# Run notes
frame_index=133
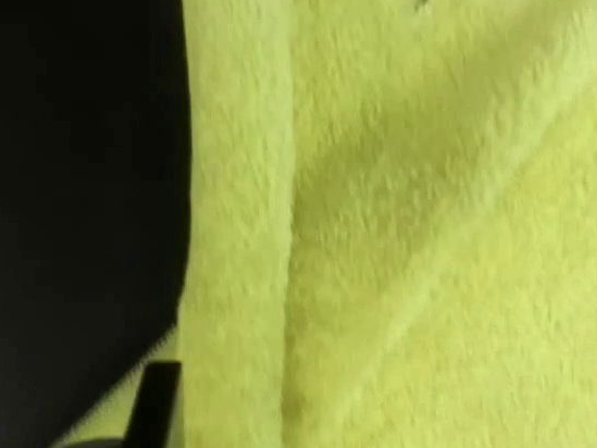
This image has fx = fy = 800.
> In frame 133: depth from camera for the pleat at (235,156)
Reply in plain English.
The pleat at (235,156) has a depth from the camera of 21 centimetres.
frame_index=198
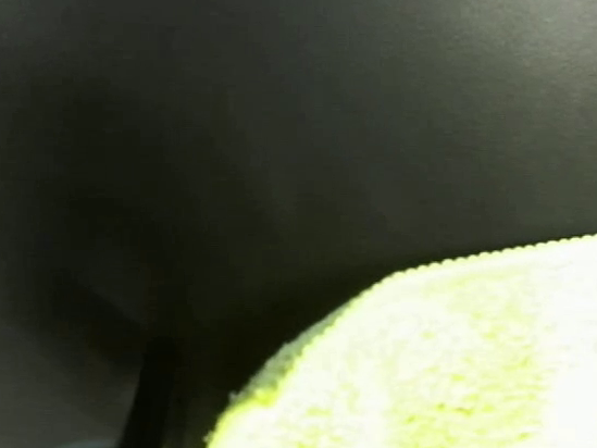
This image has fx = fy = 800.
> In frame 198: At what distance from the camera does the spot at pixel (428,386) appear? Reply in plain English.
The camera's distance to the spot at pixel (428,386) comes out to 17 centimetres.
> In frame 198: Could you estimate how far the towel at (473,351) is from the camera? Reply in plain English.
The towel at (473,351) appears at a camera distance of 17 centimetres.
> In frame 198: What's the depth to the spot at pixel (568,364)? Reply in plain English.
The spot at pixel (568,364) sits 18 centimetres from the camera.
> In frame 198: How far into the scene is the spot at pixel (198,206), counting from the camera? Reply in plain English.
The z-distance from the camera to the spot at pixel (198,206) is 15 centimetres.
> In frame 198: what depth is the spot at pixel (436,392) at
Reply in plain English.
The distance between the lens and the spot at pixel (436,392) is 17 centimetres.
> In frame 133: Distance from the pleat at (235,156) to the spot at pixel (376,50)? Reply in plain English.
The spot at pixel (376,50) and the pleat at (235,156) are 5 centimetres apart.
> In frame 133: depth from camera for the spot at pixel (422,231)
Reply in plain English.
The photo places the spot at pixel (422,231) at a depth of 22 centimetres.
